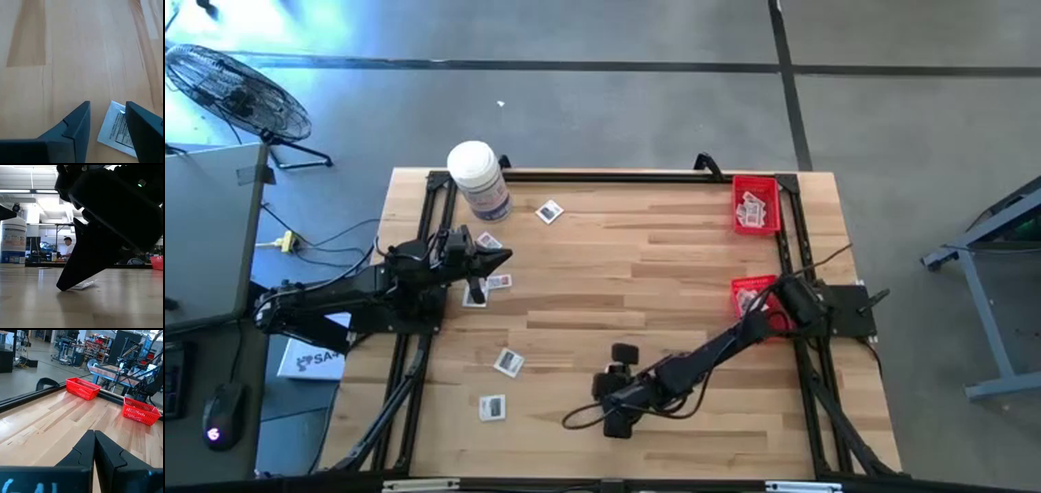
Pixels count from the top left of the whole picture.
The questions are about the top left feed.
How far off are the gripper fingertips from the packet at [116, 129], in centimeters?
roughly 1.7 cm
